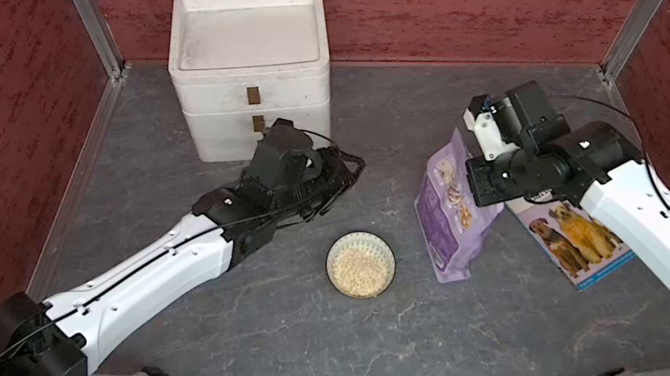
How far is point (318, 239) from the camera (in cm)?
95.5
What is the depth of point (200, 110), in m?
0.94
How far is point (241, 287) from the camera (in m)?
0.89
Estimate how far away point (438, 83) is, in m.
1.21
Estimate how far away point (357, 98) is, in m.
1.17
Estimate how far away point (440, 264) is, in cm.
89.0
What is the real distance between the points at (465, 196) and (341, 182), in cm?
22.5
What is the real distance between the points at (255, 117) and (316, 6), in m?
0.23
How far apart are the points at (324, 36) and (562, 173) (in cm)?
50.8
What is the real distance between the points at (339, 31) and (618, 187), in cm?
78.8
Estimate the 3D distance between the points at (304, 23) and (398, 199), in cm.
38.3
